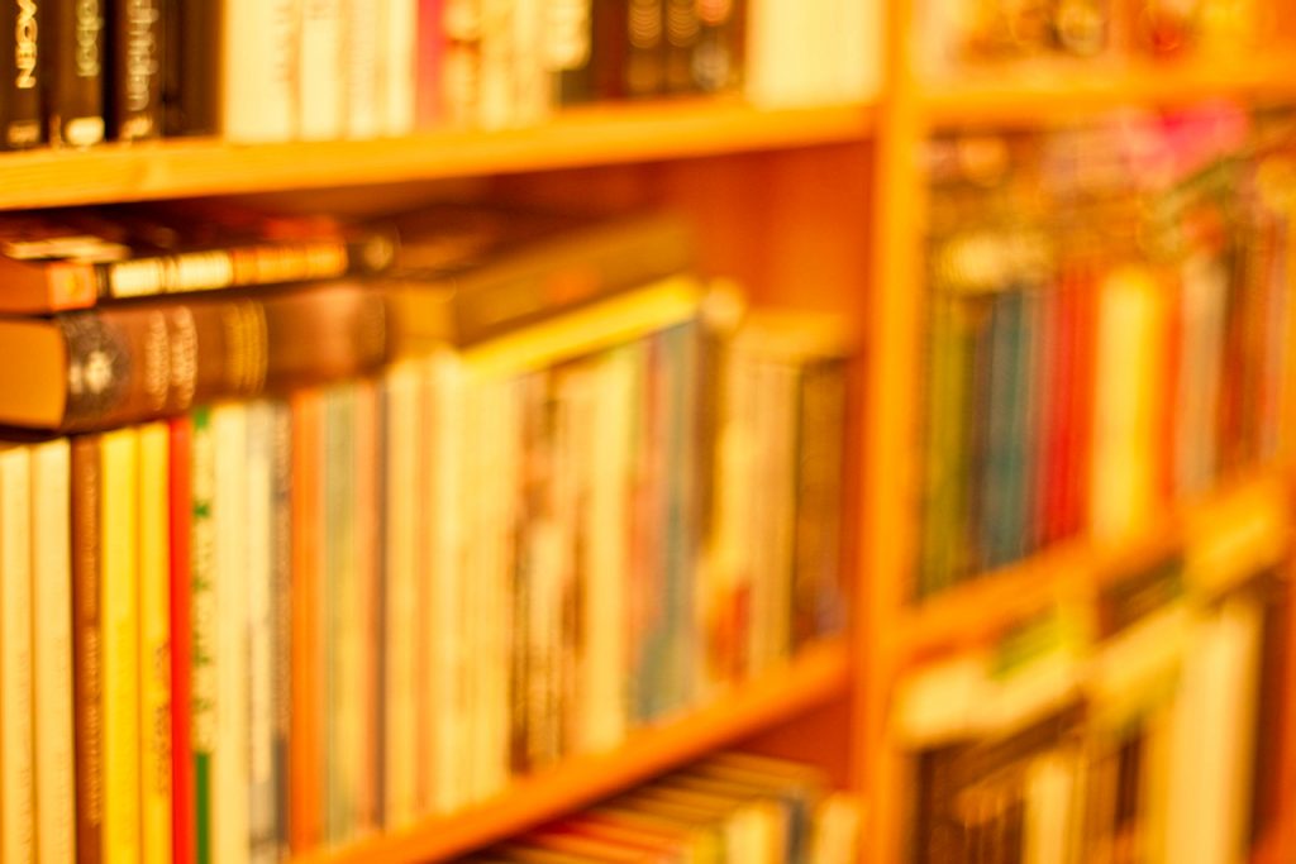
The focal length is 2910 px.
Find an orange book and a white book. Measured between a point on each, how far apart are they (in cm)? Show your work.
Orange book: pixel (304, 635), depth: about 118.0 cm
White book: pixel (400, 593), depth: about 122.0 cm
Offset in the image plane: about 3.9 cm
Depth offset = 122.0 - 118.0 = 4.0 cm
Total distance = sqrt(offset in the image plane^2 + depth offset^2) = sqrt(3.9^2 + 4.0^2) = 5.6 cm
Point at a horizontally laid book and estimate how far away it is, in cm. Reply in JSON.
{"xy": [520, 268], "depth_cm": 128.9}
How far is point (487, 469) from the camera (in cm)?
125.3
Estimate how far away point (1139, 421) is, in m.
1.739
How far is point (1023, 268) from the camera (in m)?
1.601
